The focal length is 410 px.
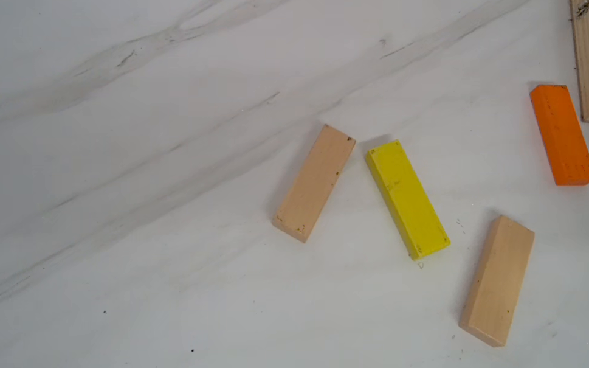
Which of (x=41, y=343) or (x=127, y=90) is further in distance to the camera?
(x=127, y=90)

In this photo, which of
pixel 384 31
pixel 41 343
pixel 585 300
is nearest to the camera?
pixel 41 343

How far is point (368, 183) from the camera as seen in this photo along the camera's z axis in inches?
13.19

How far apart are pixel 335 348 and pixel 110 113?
245 mm

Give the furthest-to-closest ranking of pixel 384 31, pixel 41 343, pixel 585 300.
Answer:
pixel 384 31 > pixel 585 300 > pixel 41 343

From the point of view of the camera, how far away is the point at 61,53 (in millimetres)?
351

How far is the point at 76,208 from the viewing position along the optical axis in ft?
1.00

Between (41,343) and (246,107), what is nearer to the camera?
(41,343)

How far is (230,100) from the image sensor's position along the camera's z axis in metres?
0.35

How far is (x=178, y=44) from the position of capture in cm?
36.6

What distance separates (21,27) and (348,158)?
0.30 meters

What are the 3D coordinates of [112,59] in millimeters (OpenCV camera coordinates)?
(-157, -101, 354)

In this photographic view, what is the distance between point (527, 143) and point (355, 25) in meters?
0.19

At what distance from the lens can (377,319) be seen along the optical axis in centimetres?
29.7

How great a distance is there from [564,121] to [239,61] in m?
0.29

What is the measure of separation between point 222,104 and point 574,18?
1.214 ft

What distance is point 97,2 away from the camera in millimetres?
374

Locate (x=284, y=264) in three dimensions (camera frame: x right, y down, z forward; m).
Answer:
(-0.008, 0.055, 0.305)

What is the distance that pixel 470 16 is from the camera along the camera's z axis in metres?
0.41

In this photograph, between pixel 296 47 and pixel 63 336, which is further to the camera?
pixel 296 47

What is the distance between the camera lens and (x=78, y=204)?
0.31m

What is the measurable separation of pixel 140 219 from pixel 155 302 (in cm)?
5.9

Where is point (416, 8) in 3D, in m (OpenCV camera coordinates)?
(0.123, -0.166, 0.409)
